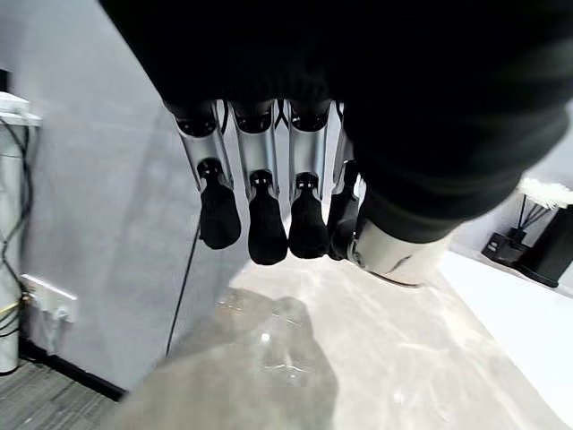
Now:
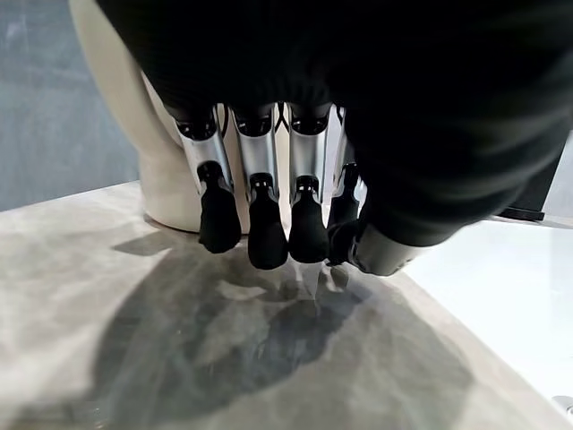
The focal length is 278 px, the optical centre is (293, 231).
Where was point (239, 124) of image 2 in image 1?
on the gripper
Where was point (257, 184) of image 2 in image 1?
moved
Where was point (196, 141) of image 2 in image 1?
on the gripper
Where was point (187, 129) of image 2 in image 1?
on the gripper
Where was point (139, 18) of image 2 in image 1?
on the gripper
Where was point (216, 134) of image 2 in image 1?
on the gripper
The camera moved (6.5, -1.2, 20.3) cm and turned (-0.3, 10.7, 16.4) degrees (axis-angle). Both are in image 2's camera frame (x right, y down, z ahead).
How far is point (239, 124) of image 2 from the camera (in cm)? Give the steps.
In image 1: it moves with the camera, so can't triangulate
Estimated depth ≈ 10.9 cm
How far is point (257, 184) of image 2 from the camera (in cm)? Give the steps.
In image 1: it moved, so can't triangulate
Estimated depth ≈ 12.4 cm
